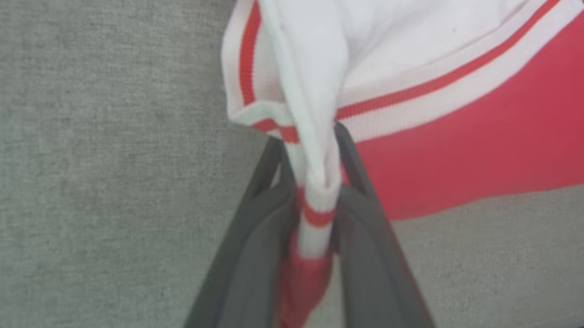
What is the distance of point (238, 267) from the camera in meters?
0.070

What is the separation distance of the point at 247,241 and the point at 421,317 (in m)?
0.031

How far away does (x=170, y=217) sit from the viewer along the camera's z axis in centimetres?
16.0

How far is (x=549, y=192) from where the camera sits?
0.673 feet

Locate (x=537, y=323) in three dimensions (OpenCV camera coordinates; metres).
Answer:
(0.129, 0.085, 0.209)

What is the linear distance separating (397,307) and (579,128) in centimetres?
16.9

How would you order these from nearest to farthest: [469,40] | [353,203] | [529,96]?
[353,203]
[469,40]
[529,96]

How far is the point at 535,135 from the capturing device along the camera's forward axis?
0.173 meters

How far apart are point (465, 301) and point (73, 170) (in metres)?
0.181

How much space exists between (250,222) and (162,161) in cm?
9.1

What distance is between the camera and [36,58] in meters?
0.146

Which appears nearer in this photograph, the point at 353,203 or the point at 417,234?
the point at 353,203

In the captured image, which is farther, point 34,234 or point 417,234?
point 417,234

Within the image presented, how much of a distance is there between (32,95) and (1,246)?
0.172 feet

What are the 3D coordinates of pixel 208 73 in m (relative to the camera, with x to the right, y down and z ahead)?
(-0.034, -0.037, 0.160)

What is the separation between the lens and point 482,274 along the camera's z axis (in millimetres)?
198

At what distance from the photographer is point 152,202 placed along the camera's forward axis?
158 millimetres

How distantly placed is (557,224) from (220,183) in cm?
18.0

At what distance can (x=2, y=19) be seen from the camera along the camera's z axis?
143 millimetres

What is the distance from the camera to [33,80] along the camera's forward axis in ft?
0.480

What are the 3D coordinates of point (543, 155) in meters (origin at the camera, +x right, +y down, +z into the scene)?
(0.119, -0.003, 0.179)

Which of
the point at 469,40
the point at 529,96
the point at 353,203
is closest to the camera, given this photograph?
the point at 353,203

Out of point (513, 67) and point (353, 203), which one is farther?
point (513, 67)
